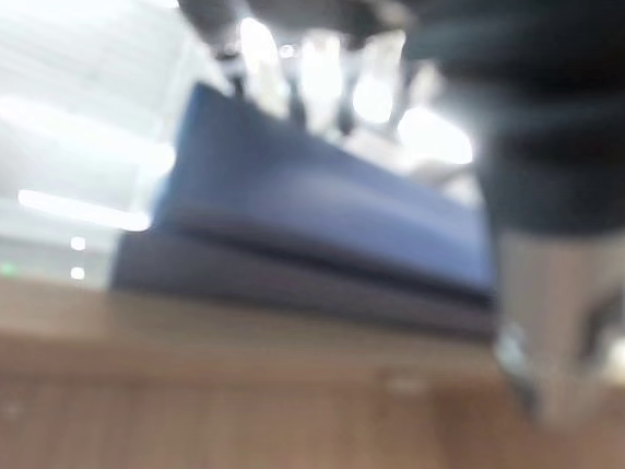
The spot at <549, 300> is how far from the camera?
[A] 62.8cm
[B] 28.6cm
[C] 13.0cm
C
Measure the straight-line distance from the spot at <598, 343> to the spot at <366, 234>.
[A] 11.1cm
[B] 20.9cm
A
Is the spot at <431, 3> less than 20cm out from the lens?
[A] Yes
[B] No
A
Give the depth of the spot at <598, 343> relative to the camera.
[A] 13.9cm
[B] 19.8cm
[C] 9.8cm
A
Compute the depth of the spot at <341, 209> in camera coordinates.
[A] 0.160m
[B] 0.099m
A
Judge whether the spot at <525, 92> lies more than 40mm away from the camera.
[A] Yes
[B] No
A
